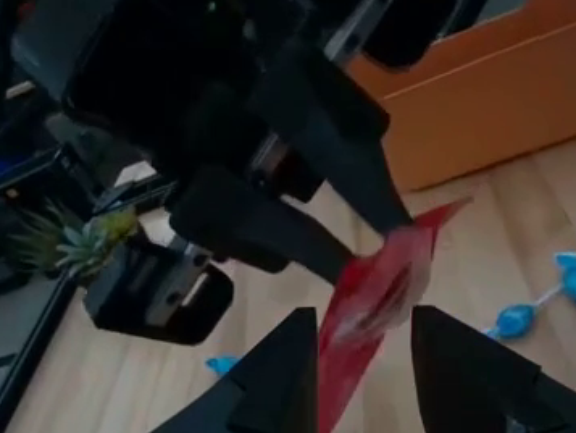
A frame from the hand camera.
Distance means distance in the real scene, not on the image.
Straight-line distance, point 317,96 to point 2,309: 2896 millimetres.
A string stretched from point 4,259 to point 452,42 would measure 2671 millimetres.
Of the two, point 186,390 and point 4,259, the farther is point 4,259.
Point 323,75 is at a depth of 175 millimetres.
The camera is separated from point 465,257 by 432 millimetres.
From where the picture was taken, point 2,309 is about 2636 millimetres away.
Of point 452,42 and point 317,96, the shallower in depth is point 317,96.
